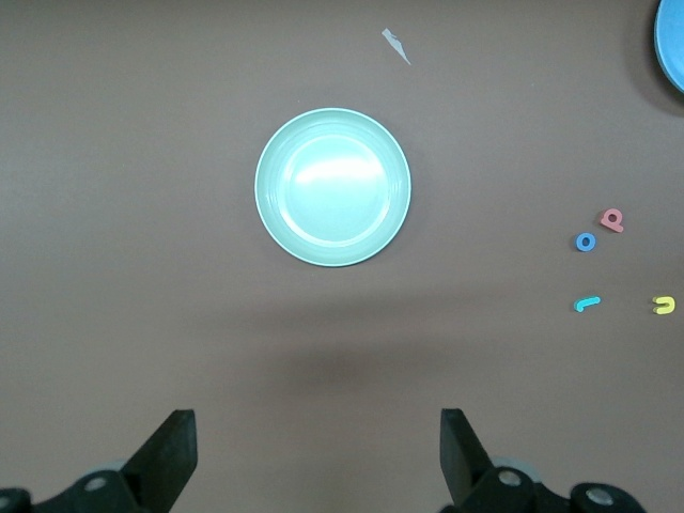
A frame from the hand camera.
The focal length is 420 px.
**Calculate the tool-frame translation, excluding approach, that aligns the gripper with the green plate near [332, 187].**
Aligning the claw with the green plate near [332, 187] in the tool frame takes 0.3 in left and 4.9 in up.

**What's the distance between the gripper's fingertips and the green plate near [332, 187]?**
The gap from the gripper tips to the green plate near [332, 187] is around 16.1 in.

